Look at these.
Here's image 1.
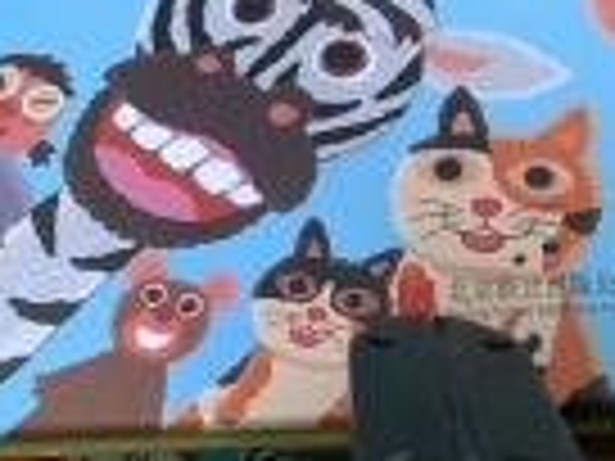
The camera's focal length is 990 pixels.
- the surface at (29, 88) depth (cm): 14.8
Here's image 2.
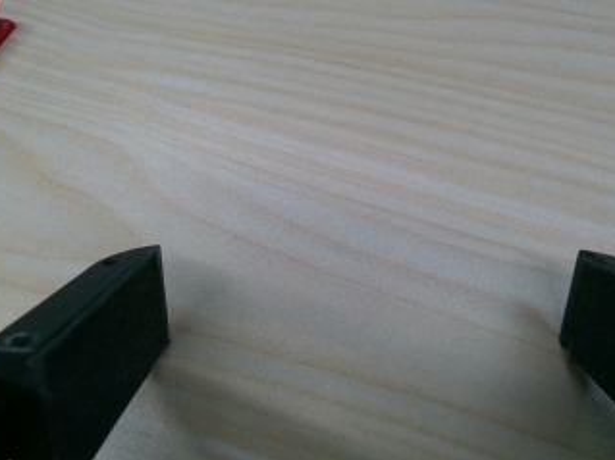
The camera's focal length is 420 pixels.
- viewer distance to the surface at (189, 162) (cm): 12.1
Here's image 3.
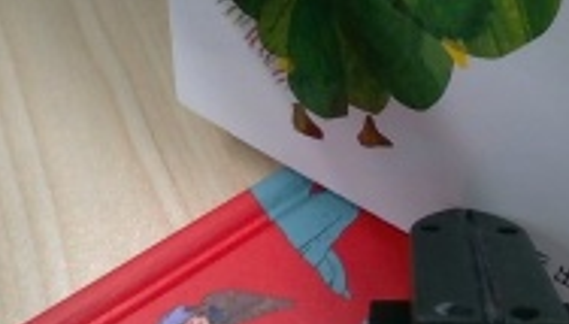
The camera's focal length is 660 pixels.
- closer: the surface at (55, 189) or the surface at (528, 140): surface at (528, 140)
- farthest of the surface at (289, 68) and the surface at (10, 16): surface at (10, 16)
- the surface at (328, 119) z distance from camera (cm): 9.8
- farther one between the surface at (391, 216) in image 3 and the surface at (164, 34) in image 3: surface at (164, 34) in image 3
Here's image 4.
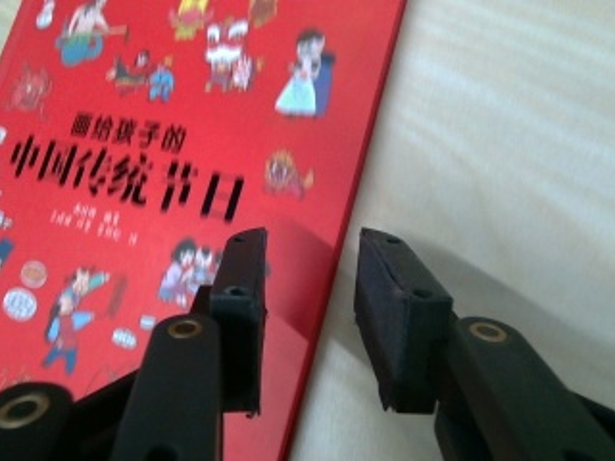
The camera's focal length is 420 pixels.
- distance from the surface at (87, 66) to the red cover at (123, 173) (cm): 5.5
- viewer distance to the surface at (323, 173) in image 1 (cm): 12.6
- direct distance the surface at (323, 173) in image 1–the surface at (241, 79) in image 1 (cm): 2.3
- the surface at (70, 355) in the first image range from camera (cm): 11.4
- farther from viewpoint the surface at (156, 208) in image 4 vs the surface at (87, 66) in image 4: surface at (87, 66) in image 4
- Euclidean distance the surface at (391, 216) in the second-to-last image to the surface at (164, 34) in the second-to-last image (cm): 8.7
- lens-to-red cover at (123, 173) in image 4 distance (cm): 14.8
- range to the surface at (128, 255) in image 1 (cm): 12.3
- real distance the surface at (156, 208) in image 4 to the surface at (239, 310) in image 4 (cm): 8.5
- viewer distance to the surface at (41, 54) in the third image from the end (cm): 14.4
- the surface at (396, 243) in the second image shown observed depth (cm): 10.7
